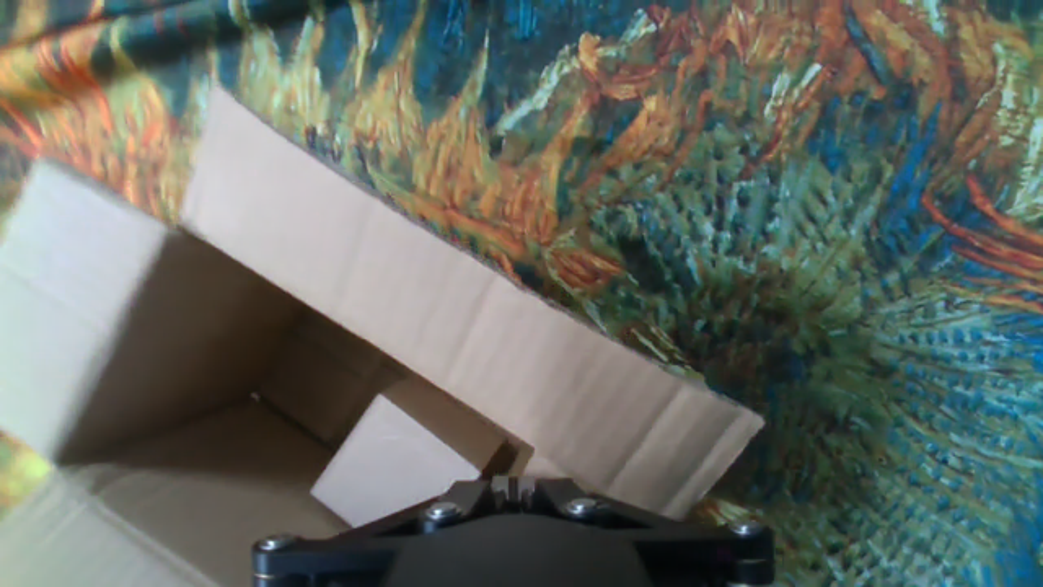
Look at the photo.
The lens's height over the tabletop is 38.3 cm.
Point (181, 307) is 12.4 cm above the tabletop.
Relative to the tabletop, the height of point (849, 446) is 0.0 cm.
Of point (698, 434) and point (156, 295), point (156, 295) is lower.
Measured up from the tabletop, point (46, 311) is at 14.4 cm.
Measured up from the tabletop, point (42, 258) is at 14.5 cm.
